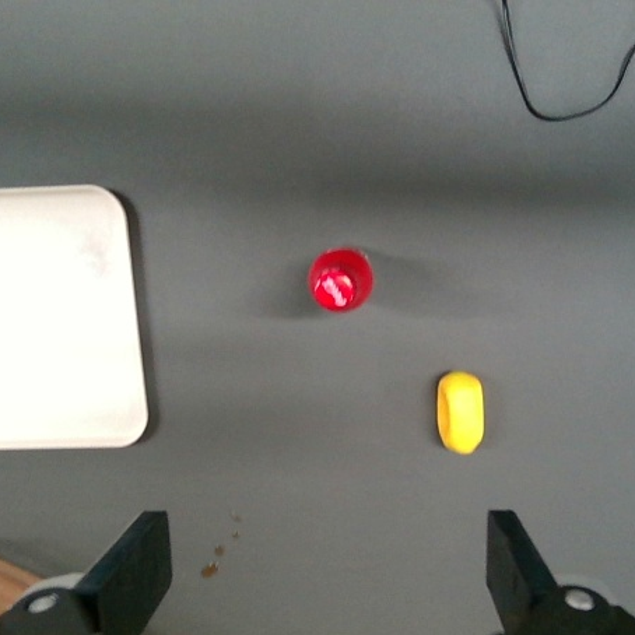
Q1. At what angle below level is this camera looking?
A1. approximately 80°

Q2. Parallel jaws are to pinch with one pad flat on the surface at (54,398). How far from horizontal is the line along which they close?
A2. approximately 90°

